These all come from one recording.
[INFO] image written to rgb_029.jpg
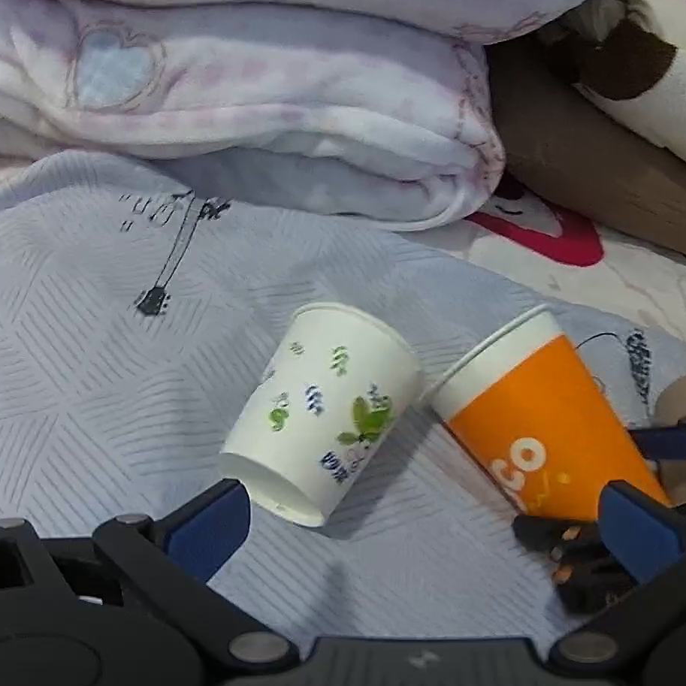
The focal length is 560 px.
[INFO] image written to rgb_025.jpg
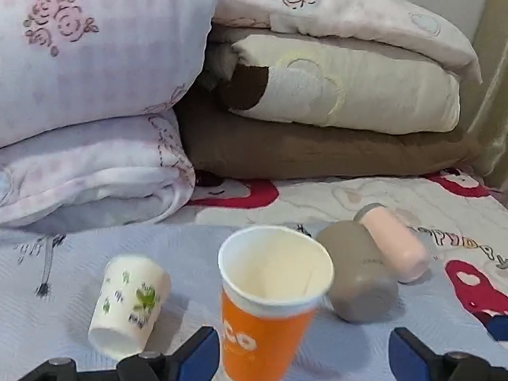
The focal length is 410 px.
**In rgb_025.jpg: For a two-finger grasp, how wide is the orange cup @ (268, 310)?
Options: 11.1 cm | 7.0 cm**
7.0 cm

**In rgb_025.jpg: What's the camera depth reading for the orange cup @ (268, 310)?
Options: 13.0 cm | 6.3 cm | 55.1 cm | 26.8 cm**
26.8 cm

